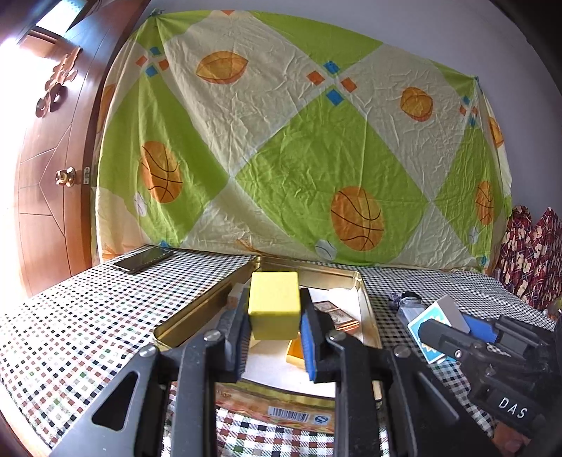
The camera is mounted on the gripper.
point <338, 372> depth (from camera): 2.5 inches
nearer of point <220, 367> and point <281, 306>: point <220, 367>
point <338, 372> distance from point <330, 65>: 25.1 inches
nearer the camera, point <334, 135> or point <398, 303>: point <398, 303>
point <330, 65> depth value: 16.5 inches
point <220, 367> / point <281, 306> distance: 1.7 inches
